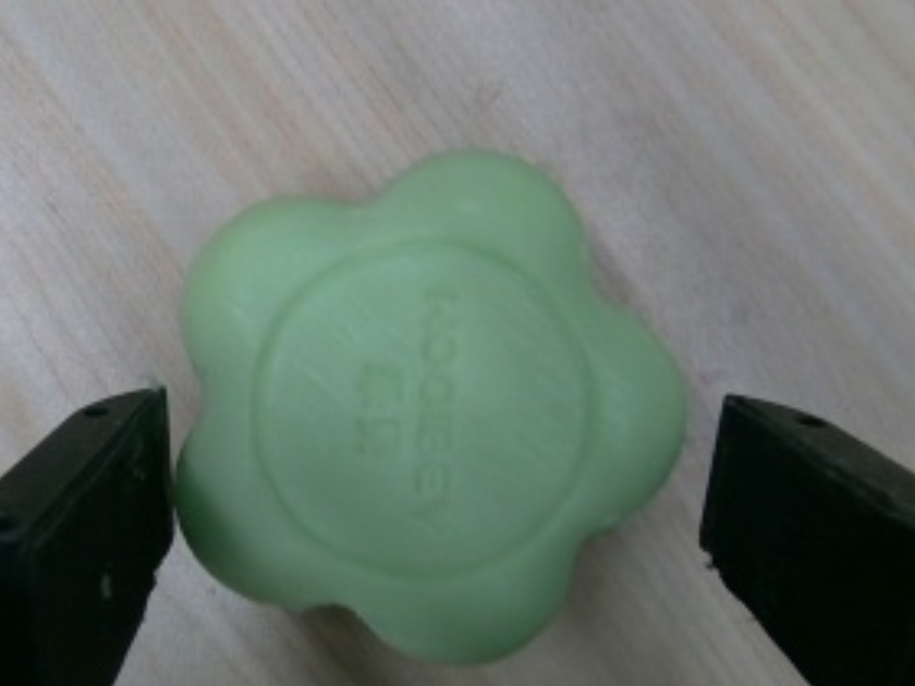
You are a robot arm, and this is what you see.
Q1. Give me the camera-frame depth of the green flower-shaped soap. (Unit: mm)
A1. The green flower-shaped soap sits 80 mm from the camera.

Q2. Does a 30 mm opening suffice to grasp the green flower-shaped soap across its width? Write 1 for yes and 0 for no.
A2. 0

